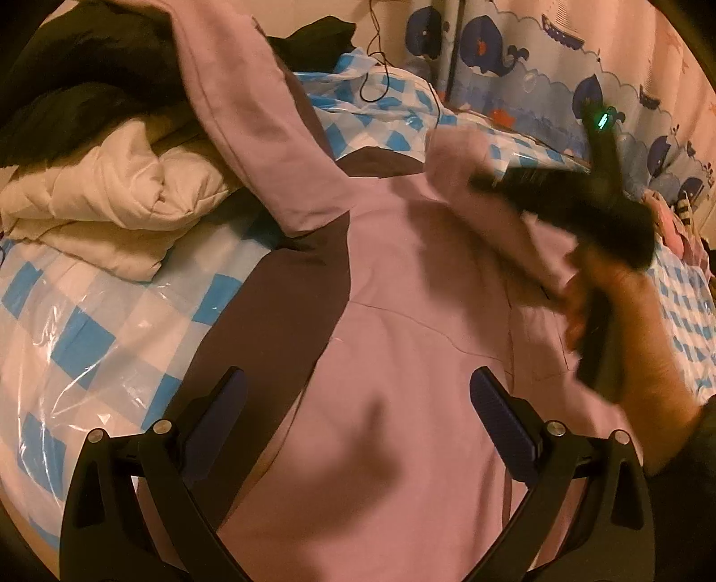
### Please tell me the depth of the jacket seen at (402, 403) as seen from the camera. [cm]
around 18.5 centimeters

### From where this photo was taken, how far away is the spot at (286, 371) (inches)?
around 7.3 inches

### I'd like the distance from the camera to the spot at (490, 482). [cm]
around 15.1 centimeters

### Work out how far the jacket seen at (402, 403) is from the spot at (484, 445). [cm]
around 7.6 centimeters

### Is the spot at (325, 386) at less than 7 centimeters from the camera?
no

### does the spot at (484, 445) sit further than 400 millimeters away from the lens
no

